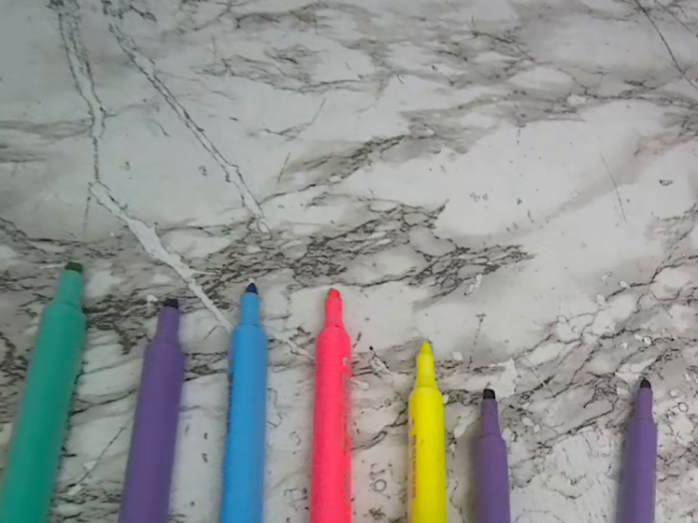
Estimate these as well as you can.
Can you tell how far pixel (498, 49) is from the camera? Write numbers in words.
Forty-five centimetres.
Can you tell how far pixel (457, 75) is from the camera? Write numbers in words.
Forty-three centimetres.
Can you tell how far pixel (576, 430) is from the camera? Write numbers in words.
Twenty-seven centimetres.
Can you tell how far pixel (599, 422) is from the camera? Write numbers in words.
Twenty-eight centimetres.
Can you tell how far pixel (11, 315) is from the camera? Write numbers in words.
Thirty-four centimetres.
